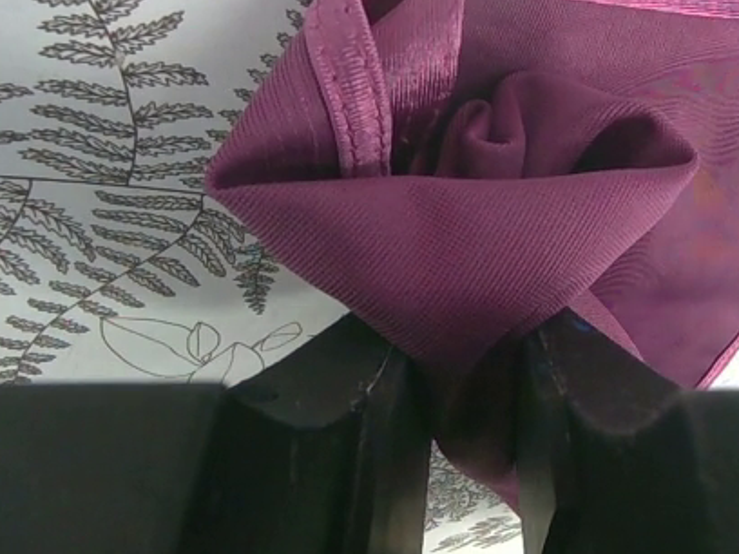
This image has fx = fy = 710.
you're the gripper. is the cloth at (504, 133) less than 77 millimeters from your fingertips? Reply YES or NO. YES
